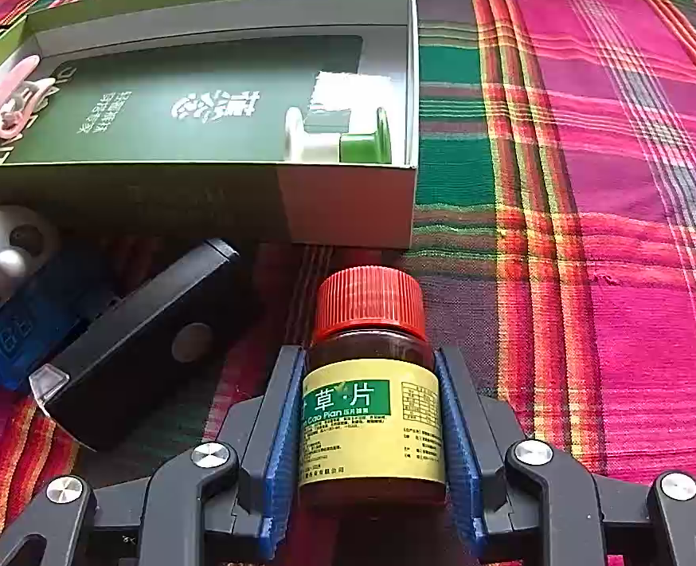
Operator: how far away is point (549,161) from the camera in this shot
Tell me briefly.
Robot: About 171 millimeters from the camera.
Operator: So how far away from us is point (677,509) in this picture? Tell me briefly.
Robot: Maybe 59 millimeters.
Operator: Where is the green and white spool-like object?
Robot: It is inside the open box.
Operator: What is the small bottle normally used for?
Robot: It is normally used for holding tablets or pills.
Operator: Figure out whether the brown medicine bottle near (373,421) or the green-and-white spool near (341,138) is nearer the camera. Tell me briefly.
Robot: I'd say the brown medicine bottle.
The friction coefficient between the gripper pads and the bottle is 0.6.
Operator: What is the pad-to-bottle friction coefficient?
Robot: The friction coefficient between the gripper pads and the bottle is 0.6.
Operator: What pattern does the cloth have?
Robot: The cloth has a multicolored plaid pattern of crossing stripes.
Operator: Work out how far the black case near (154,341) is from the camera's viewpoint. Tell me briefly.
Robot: About 116 millimeters.
